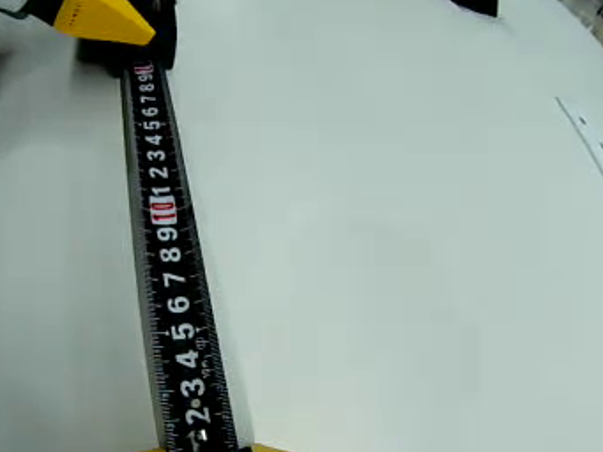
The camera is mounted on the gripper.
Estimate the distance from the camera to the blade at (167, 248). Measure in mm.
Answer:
about 123 mm
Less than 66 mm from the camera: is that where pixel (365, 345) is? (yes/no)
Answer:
no
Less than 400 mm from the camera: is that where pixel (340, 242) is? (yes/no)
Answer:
yes
